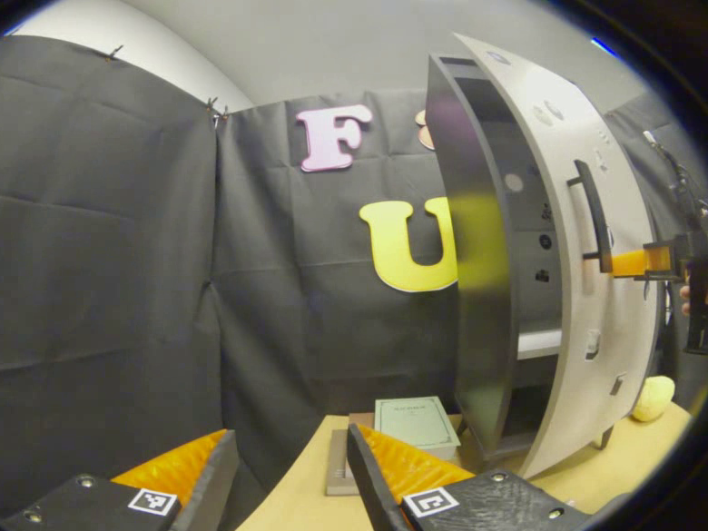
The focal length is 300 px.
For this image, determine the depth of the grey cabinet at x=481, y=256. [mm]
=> Depth: 553 mm.
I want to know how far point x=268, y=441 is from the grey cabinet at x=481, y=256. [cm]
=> Somewhere around 107.4 cm.
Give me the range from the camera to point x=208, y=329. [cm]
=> It's roughly 87.7 cm from the lens.
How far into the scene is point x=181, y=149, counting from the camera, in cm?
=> Somewhere near 85.3 cm.
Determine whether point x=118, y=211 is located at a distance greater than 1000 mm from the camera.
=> No
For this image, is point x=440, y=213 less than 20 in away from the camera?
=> No
